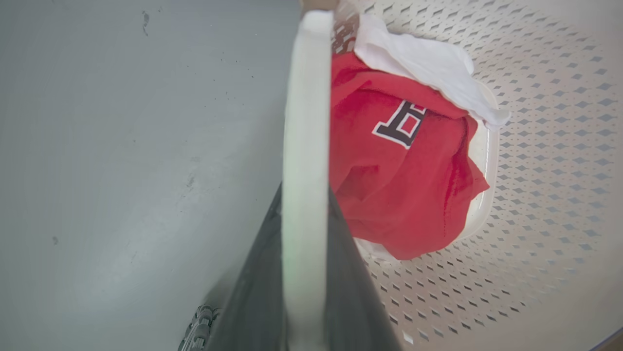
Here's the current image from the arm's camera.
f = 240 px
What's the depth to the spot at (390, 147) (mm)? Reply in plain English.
Measured from the camera, the spot at (390, 147) is 180 mm away.
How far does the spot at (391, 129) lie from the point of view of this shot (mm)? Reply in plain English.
From where the picture was taken, the spot at (391, 129) is about 183 mm away.
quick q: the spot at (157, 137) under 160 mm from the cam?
no
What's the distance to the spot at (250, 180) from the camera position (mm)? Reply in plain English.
The depth of the spot at (250, 180) is 442 mm.
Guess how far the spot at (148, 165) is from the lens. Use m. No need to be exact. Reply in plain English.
From the viewpoint of this photo, the spot at (148, 165) is 0.40 m away.
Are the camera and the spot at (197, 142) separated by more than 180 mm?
yes
